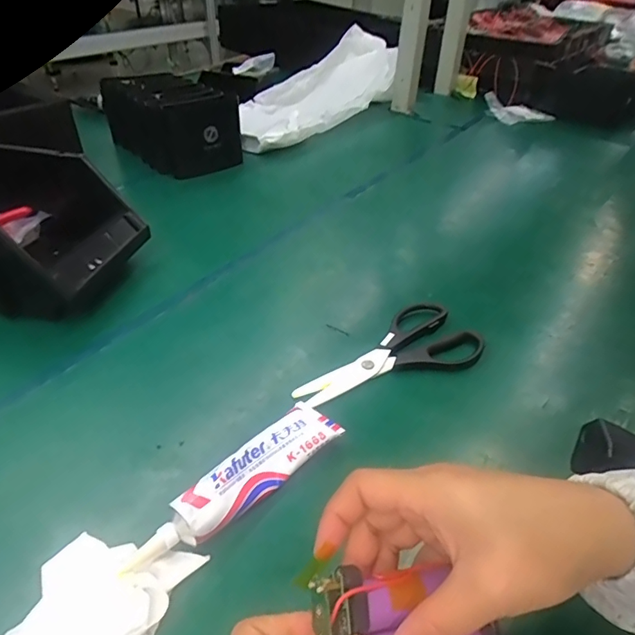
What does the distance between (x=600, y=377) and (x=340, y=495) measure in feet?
1.038

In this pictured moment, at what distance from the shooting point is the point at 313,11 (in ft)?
4.654

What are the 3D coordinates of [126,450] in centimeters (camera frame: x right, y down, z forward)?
(-14.8, 10.4, 37.2)

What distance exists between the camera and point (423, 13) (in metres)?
0.887

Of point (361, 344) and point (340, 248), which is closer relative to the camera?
point (361, 344)

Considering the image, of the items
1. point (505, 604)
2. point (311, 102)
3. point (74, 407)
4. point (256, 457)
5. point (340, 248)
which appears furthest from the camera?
point (311, 102)

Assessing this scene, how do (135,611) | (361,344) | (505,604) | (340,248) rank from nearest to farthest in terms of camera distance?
(505,604), (135,611), (361,344), (340,248)

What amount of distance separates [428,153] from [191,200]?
0.576m

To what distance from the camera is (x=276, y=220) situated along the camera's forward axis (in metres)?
0.665

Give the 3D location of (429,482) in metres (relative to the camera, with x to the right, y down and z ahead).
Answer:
(0.052, 0.077, 0.223)

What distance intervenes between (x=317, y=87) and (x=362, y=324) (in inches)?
29.10

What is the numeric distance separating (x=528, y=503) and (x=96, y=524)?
0.277 m

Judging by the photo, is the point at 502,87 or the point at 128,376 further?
the point at 502,87

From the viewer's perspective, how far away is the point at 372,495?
23.3 centimetres

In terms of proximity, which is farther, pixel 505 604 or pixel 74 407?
pixel 74 407

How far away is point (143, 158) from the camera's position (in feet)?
2.627

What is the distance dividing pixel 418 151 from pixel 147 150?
57.4 centimetres

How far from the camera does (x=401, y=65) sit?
0.956 metres

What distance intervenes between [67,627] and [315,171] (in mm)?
684

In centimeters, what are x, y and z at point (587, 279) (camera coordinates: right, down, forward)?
(31.8, -4.5, 56.1)

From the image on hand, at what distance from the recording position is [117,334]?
0.469 metres

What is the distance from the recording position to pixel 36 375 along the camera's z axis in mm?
431

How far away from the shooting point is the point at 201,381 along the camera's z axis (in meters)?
0.425
